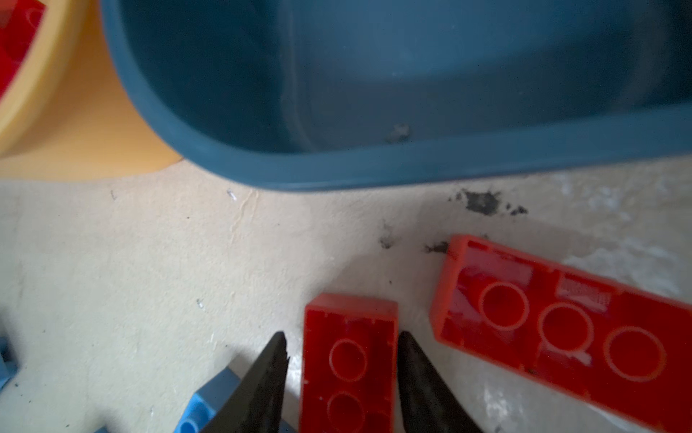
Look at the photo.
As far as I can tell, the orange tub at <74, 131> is 7.3 centimetres from the camera.
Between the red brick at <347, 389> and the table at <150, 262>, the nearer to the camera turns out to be the red brick.
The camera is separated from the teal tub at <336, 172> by 3.9 centimetres.
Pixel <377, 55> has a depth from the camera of 10.3 centimetres.
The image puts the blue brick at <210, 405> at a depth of 9.9 centimetres.
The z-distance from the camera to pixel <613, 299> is 7.1 centimetres.
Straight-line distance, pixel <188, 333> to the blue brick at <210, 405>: 3.9 centimetres.
